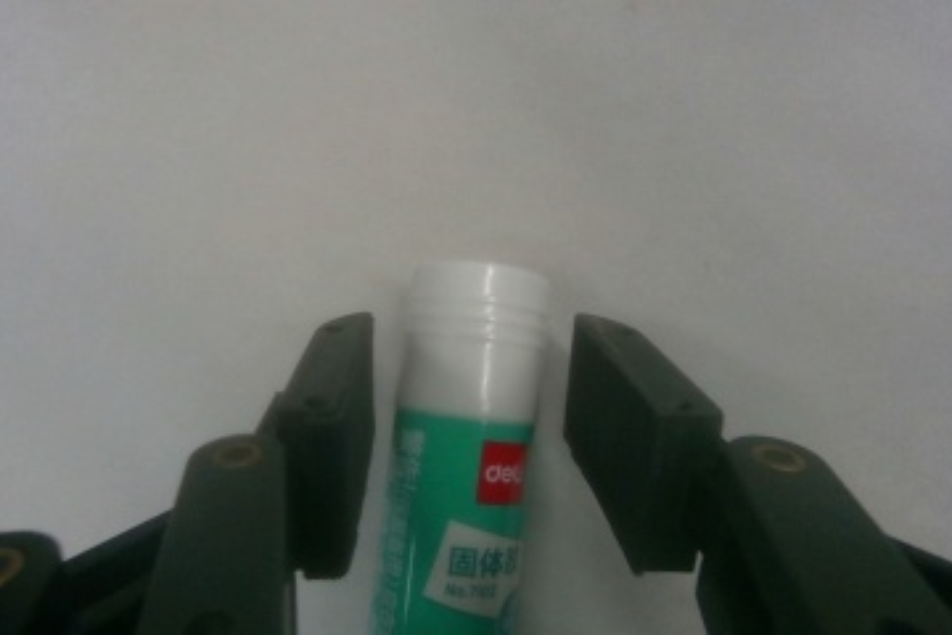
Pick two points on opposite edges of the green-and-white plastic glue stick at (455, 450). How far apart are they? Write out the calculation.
Real span ≈ 2.2 cm
Edge pixels: (393, 444), (527, 458)
Apparent span = √((527 - 393)² + (458 - 444)²) = 135 px
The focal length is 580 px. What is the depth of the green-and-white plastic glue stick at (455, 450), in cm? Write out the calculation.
Distance = focal length × real span / apparent span = 580 × 2.2 / 135 = 9.5 cm
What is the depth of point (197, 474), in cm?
6.3
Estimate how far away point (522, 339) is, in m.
0.094
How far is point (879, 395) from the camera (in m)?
0.110
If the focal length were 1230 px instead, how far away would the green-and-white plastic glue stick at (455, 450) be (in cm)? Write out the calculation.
Distance = focal length × real span / apparent span = 1230 × 2.2 / 135 = 20.0 cm
